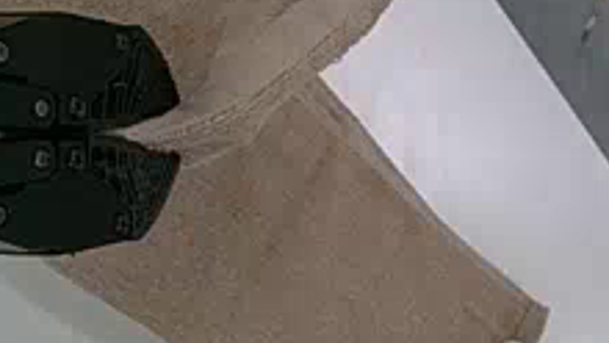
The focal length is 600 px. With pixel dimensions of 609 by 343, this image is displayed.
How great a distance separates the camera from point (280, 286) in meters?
0.341

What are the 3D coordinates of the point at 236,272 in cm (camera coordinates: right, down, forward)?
(-3.5, 5.3, 33.0)

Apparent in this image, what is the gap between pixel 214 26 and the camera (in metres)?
0.332

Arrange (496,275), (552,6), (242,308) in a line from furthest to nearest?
(552,6) → (496,275) → (242,308)

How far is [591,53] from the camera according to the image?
6.473 feet

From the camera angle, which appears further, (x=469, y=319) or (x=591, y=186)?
(x=591, y=186)

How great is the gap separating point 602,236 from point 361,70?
0.949ft

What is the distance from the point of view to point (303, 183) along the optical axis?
1.156 feet

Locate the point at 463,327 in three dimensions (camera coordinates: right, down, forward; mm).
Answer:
(108, 106, 402)

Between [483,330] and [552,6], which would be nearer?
[483,330]

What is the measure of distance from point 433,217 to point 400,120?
6.9 centimetres

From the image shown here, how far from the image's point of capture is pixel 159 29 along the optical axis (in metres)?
0.321

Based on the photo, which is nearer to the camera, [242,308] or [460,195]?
[242,308]

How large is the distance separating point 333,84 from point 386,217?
91mm

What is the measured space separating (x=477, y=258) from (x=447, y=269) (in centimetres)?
3.0

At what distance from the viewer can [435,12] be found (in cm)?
43.0

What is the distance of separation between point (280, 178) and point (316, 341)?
0.311 ft

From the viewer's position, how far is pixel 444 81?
42.9 cm

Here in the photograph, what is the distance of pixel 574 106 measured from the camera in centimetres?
188.6

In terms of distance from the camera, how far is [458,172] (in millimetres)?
428

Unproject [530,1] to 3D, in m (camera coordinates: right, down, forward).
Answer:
(0.719, -0.542, 1.809)

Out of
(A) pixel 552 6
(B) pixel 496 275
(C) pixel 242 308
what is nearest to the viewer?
(C) pixel 242 308

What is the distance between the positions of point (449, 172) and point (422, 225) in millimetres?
54
